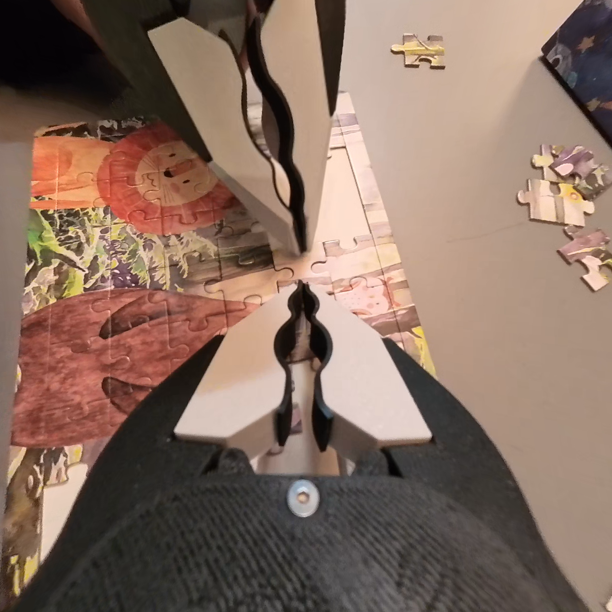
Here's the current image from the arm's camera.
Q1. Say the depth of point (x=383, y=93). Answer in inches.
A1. 8.0

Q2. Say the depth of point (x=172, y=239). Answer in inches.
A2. 6.5

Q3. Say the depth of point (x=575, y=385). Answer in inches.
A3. 5.8

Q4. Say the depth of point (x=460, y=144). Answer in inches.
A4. 7.6

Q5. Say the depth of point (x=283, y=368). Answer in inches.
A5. 3.2

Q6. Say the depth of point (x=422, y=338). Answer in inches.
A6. 6.0

